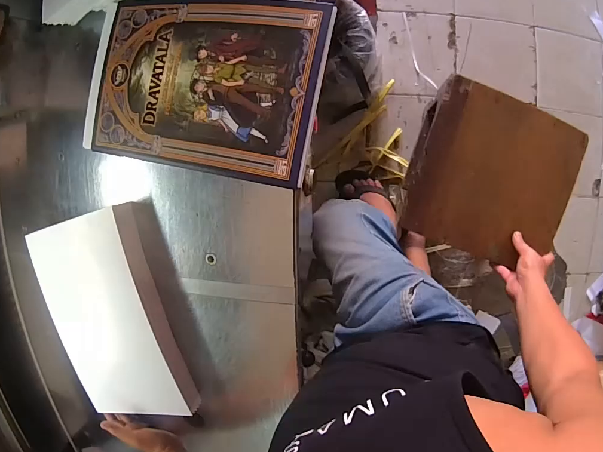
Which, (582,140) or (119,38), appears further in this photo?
(582,140)

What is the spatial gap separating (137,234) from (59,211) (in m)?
0.170

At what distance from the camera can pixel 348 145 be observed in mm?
1144

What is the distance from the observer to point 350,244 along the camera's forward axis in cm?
60.0

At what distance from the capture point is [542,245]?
57.1 cm

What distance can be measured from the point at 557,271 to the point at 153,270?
124.0 centimetres

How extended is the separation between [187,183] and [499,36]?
1.059 metres

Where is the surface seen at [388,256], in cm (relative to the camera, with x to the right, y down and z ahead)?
(13.7, 4.8, 56.9)

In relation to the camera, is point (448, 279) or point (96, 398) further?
point (448, 279)

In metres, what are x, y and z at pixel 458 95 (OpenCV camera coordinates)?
(0.264, -0.224, 0.561)

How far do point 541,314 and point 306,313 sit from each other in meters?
0.605

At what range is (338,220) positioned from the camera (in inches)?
26.26

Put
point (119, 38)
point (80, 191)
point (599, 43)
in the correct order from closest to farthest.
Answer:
point (119, 38), point (80, 191), point (599, 43)

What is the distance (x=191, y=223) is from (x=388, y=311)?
0.933ft

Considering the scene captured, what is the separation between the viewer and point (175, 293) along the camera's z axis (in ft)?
1.574

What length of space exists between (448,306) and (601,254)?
1.000m

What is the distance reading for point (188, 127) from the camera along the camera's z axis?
40.8cm

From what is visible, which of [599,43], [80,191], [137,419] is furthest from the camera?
[599,43]

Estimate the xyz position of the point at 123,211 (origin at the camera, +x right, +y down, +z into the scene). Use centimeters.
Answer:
(-23.5, -1.8, 44.6)

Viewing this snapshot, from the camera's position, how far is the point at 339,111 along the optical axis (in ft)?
3.614

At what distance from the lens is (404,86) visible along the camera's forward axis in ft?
3.473

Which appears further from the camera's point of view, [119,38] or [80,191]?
[80,191]

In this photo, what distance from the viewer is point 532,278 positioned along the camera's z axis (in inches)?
19.30
